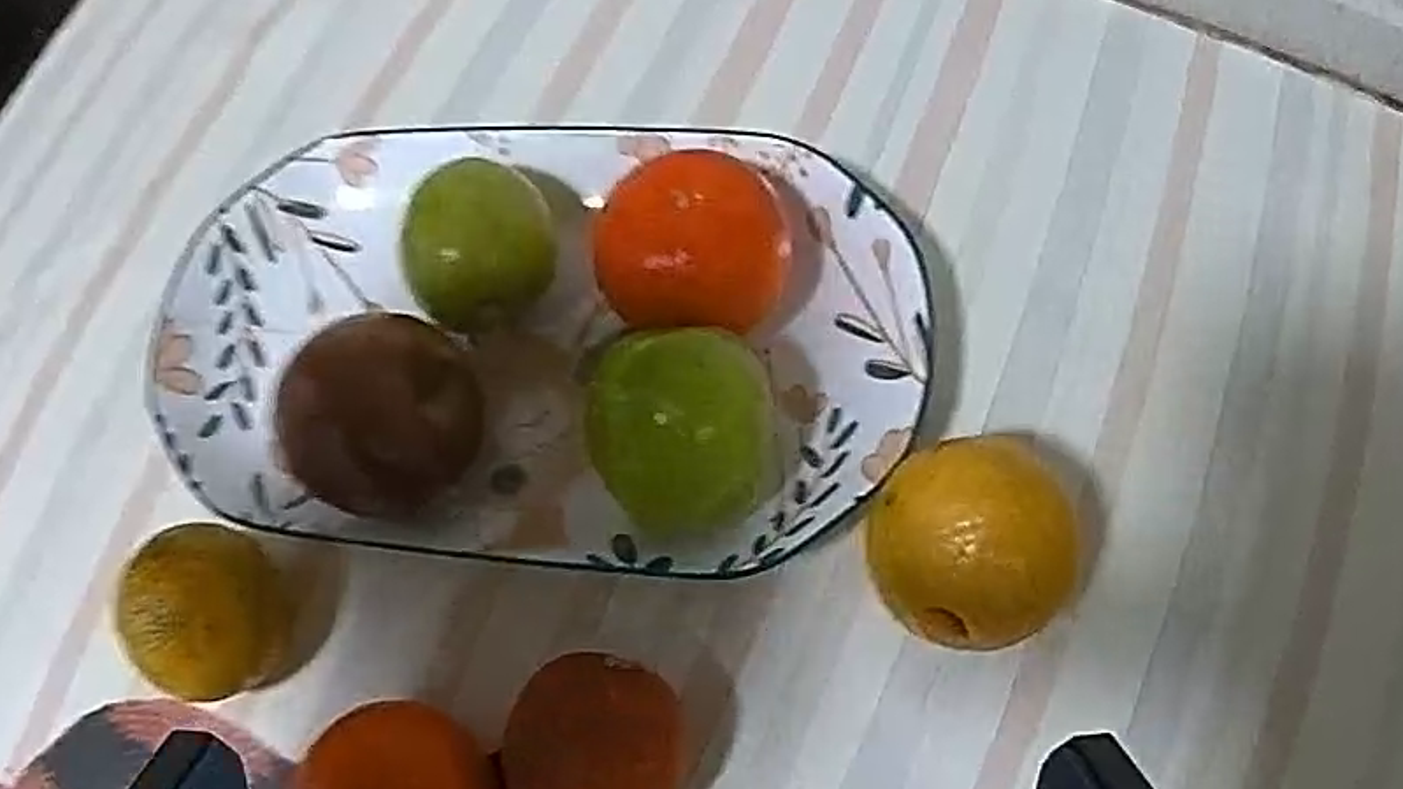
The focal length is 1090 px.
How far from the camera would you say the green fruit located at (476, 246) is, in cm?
The green fruit located at (476, 246) sits about 34.3 cm away.
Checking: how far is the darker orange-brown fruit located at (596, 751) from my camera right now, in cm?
That's 28.8 cm.
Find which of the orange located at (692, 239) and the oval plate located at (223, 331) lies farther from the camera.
The oval plate.
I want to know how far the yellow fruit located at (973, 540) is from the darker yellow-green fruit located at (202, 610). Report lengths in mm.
About 231 mm apart.
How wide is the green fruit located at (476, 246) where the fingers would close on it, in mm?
I'd say 54 mm.
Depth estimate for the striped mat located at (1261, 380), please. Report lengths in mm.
It's roughly 336 mm from the lens.
